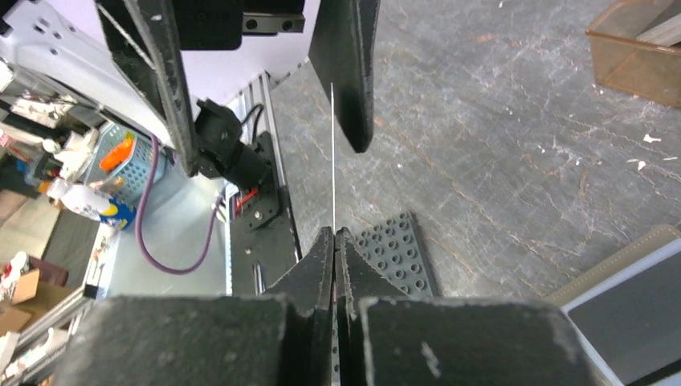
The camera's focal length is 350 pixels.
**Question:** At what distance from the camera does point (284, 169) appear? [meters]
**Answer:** 0.551 m

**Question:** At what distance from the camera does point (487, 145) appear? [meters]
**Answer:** 0.364 m

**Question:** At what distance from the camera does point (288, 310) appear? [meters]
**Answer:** 0.038 m

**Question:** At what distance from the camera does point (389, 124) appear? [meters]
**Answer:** 0.464 m

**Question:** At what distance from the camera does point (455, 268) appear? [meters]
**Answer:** 0.321 m

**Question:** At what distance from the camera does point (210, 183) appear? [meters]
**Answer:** 0.661 m

